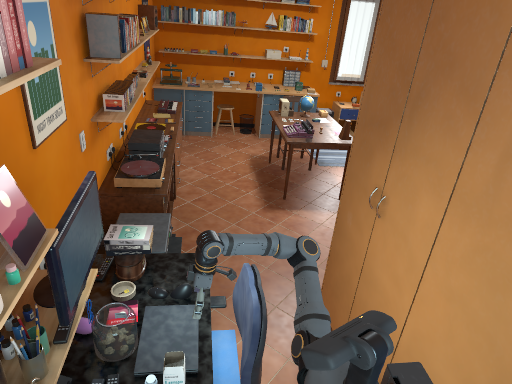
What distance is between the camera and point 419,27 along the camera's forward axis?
64.79 inches

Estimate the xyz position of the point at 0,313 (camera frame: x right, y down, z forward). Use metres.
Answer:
(-0.574, 0.273, 0.841)

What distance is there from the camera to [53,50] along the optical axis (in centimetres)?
184.3

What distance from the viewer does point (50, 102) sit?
1814 millimetres

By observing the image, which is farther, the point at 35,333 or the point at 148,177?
the point at 148,177

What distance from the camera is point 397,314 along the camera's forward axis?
5.888ft

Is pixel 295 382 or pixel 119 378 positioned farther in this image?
pixel 295 382

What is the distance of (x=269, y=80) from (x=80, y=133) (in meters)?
4.679

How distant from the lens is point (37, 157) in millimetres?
1710

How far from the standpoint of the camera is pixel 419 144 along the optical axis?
1.634m

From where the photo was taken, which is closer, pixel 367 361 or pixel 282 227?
pixel 367 361

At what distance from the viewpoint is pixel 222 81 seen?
6.228 metres

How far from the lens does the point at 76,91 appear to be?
2.240m

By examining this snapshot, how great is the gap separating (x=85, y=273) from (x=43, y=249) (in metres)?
0.406

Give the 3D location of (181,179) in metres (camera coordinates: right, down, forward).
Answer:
(-0.937, -0.157, 4.705)

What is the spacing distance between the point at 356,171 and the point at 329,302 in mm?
1026

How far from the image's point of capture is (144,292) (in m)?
1.849

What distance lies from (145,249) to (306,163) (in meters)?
3.892

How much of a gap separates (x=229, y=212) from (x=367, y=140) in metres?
2.212

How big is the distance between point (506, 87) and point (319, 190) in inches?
141.27

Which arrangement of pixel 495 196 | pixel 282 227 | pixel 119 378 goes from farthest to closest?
pixel 282 227, pixel 119 378, pixel 495 196

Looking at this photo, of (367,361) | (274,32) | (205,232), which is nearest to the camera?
(367,361)

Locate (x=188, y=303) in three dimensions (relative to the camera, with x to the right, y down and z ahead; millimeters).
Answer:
(-326, 539, 1808)
